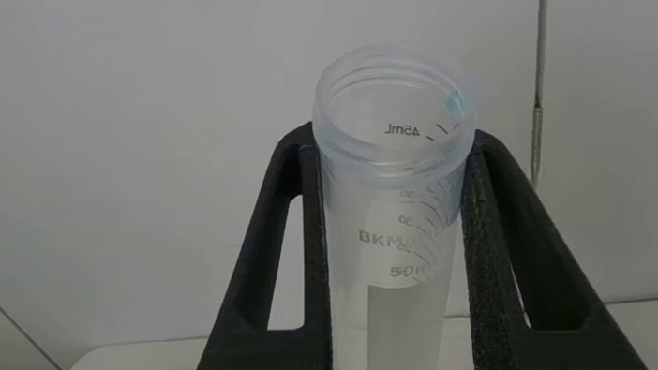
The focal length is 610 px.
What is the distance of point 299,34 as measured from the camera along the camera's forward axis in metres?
0.301

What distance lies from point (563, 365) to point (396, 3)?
9.52 inches

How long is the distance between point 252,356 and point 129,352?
47.6 centimetres

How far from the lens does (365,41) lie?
0.994 ft

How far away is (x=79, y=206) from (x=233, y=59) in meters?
0.160

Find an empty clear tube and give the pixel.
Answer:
[392,242]

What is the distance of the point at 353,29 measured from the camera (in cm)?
29.8

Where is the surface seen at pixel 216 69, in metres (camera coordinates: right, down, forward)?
(-0.059, -0.061, 0.317)

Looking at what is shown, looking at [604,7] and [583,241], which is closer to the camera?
[604,7]

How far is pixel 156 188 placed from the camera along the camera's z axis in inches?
14.99

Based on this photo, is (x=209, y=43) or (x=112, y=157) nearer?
(x=209, y=43)

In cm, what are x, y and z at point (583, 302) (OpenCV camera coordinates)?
(3.5, 1.6, 8.3)

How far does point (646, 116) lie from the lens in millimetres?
332

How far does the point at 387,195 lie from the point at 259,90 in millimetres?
223

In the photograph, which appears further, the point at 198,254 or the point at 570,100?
the point at 198,254

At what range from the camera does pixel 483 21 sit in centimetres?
29.3

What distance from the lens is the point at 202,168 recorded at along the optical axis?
0.368 m

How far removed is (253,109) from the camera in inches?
13.19
